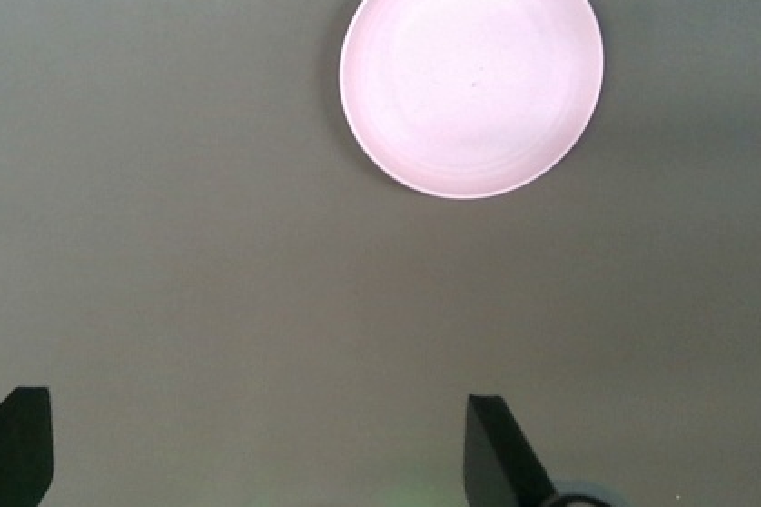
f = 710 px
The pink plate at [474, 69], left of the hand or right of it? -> For the pink plate at [474, 69], it's right.
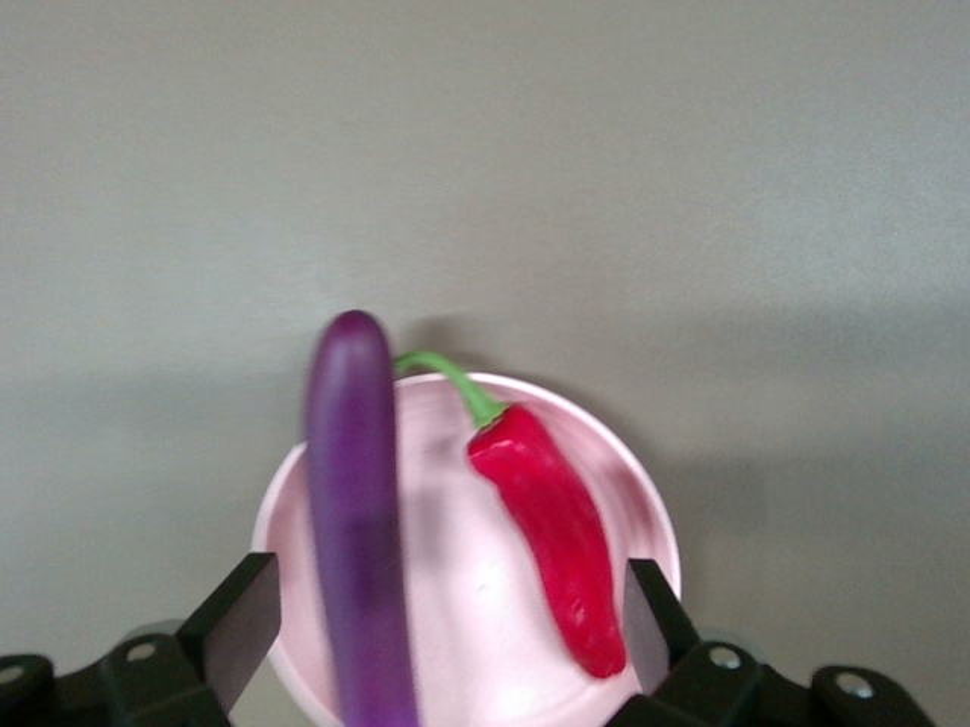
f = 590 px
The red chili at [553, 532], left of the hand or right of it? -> For the red chili at [553, 532], it's right.
